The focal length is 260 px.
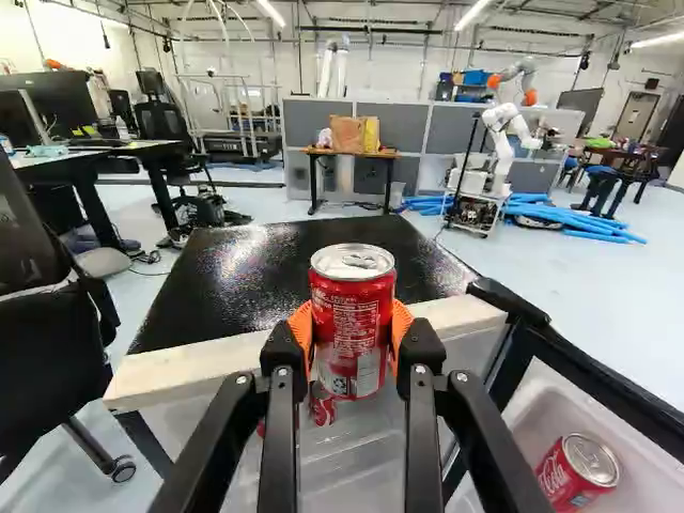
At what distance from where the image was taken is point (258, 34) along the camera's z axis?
5654 millimetres

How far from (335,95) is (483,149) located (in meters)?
2.015

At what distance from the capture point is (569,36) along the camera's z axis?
224.01 inches

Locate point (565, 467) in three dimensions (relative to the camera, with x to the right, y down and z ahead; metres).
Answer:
(0.214, 0.200, 0.246)

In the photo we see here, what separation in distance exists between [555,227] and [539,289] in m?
1.552

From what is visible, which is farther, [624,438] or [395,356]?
[624,438]

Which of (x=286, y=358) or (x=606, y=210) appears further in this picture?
(x=606, y=210)

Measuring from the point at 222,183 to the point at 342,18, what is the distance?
4723mm

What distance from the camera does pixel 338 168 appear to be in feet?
10.731

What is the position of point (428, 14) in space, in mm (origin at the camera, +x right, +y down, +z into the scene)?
(1676, -5555, 5481)

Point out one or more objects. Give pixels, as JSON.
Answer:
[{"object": "small table", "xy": [353, 155]}]

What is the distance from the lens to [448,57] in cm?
589.6

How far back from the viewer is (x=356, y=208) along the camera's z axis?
3254 mm

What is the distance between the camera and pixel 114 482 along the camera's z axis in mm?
774

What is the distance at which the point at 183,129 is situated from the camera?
7.759 ft

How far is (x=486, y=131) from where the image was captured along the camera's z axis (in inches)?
105.63

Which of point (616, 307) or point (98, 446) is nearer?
point (98, 446)

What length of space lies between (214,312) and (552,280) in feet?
7.871
